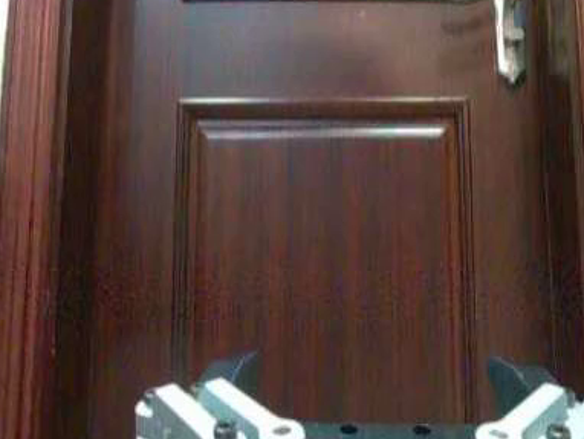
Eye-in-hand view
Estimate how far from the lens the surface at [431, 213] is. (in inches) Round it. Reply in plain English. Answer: The estimated depth of the surface at [431, 213] from the camera is 28 inches.
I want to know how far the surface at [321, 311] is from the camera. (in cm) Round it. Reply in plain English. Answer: The camera sees the surface at [321, 311] at a depth of 72 centimetres.
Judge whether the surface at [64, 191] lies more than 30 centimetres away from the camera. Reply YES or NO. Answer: YES
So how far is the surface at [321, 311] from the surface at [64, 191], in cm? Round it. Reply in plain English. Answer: The distance from the surface at [321, 311] to the surface at [64, 191] is 36 centimetres.
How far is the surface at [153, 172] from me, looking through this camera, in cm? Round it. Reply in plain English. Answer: The surface at [153, 172] is at a depth of 76 centimetres.
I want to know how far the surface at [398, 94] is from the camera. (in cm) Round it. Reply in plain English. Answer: The depth of the surface at [398, 94] is 74 centimetres.
